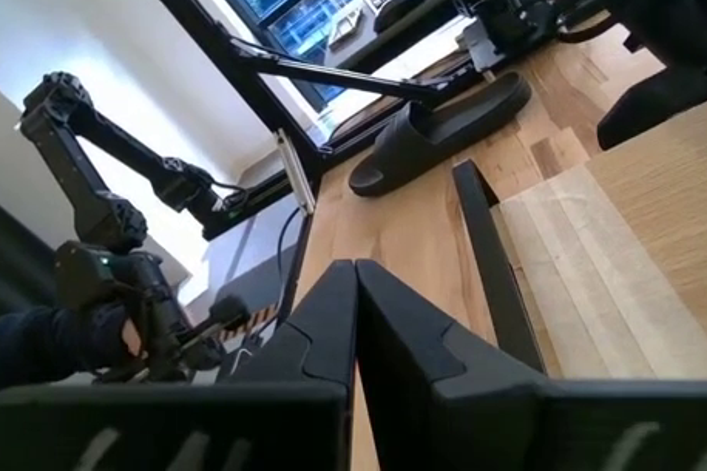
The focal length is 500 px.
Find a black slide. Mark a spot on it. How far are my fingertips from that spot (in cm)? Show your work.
Where the fingertips would meet: at (358, 278), depth ≈ 10.9 cm
Black slide: at (422, 136), depth ≈ 61.2 cm
Ahead = object depth - fingertip depth = 61.2 - 10.9 = 50.3 cm
Right of the fingertips ≈ 12.7 cm
Down from the fingertips ≈ -8.8 cm
Total distance = sqrt(ahead^2 + right^2 + down^2) = sqrt(50.3^2 + 12.7^2 + (-8.8)^2) = 52.6 cm
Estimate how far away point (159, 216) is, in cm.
309.5
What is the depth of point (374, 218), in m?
0.635
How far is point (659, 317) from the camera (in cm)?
16.5
